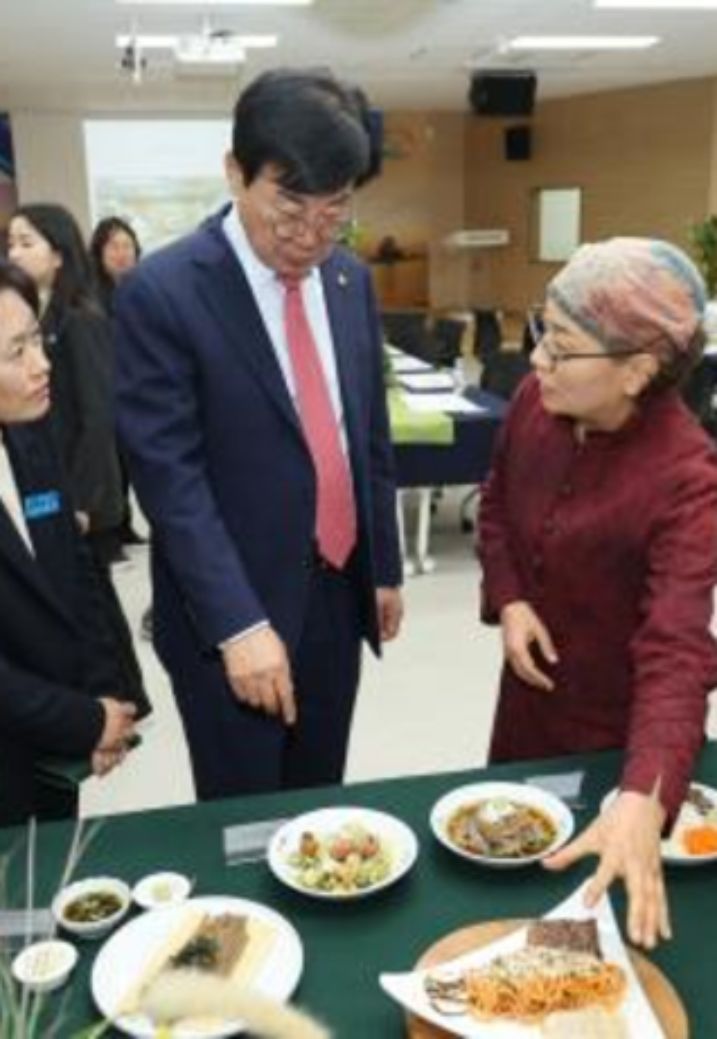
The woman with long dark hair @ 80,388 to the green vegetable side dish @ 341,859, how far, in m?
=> 2.71
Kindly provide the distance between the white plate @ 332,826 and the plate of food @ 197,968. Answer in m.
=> 0.36
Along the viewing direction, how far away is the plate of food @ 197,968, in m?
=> 2.08
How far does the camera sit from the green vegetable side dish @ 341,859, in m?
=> 2.29
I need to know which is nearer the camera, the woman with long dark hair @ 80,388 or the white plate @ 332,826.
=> white plate
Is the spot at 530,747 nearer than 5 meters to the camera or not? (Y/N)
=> Y
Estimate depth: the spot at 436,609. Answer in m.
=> 5.62
